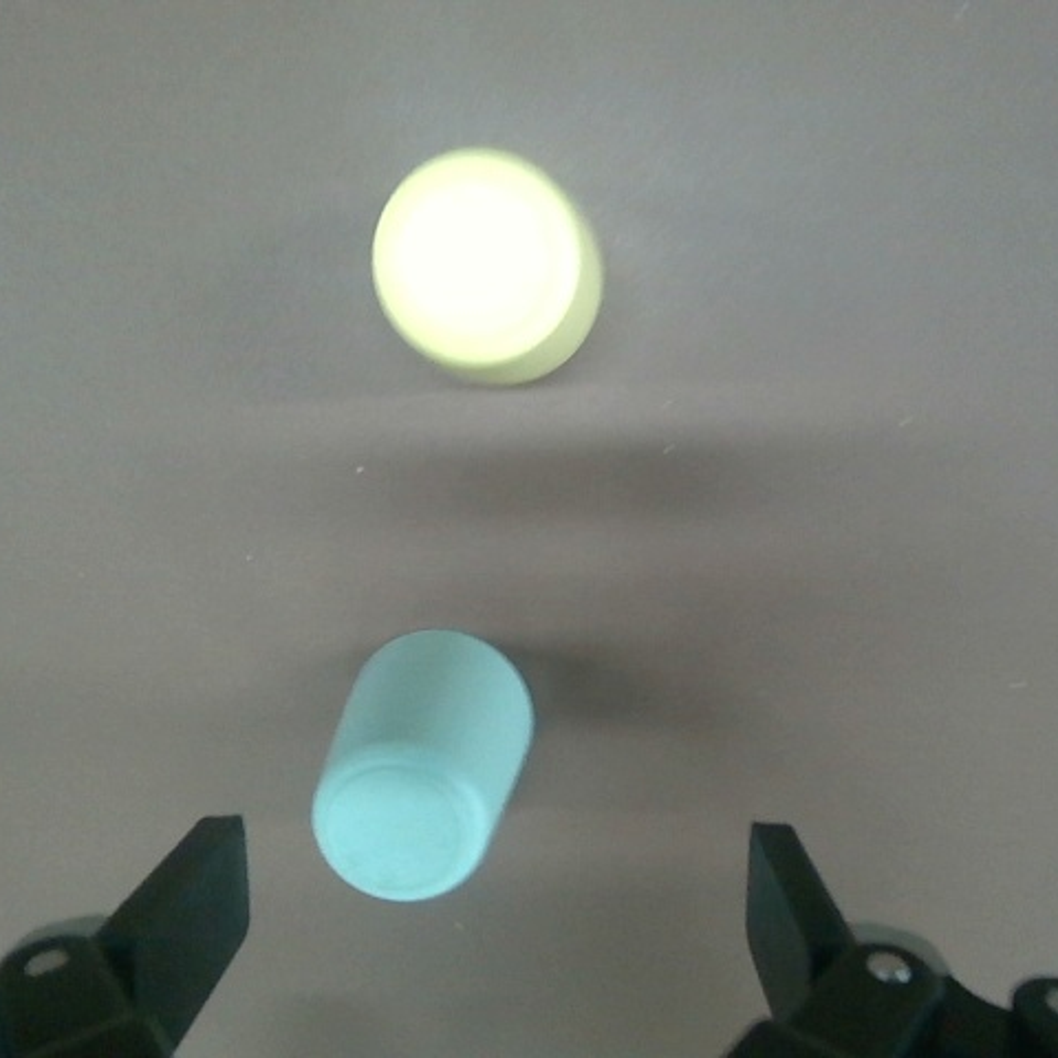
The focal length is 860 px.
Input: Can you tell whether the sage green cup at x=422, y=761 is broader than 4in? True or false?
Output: false
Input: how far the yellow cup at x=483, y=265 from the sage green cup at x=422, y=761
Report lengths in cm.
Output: 14.8cm
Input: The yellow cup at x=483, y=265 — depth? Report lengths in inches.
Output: 9.0in
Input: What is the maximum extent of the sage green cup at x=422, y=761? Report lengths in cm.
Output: 10.2cm
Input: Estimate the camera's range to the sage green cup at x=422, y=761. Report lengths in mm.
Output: 263mm
